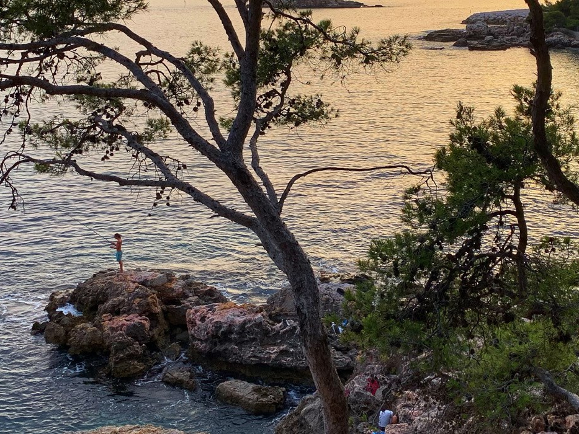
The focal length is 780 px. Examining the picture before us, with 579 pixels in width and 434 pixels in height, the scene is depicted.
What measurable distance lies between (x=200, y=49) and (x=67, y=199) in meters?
24.0

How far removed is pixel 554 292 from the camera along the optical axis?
8.89 metres

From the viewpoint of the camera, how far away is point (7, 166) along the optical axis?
36.0 meters

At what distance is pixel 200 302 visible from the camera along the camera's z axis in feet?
74.3

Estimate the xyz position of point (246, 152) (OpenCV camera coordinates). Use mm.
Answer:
(-1904, -2861, 34943)

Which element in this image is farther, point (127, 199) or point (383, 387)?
point (127, 199)

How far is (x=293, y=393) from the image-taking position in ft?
60.3

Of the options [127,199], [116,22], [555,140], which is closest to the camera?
[555,140]

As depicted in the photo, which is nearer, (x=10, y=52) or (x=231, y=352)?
(x=10, y=52)

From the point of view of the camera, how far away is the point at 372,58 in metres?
10.5

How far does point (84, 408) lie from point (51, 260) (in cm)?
986

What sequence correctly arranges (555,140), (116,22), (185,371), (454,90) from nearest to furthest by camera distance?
(555,140)
(116,22)
(185,371)
(454,90)

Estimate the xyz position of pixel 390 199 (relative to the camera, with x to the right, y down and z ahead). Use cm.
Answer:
(415, -73, 3184)

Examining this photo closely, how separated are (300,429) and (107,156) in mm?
8070

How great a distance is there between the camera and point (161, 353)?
2046 cm

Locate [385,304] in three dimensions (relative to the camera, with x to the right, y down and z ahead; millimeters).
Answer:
(1120, 1019, 8979)

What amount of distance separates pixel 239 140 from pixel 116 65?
188 ft

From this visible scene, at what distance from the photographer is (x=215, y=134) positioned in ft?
29.7

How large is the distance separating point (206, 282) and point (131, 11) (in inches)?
607

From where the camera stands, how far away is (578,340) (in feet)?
35.3

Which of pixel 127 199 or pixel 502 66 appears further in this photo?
pixel 502 66

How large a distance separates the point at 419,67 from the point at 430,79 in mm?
8261

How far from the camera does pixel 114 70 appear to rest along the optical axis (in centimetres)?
5846
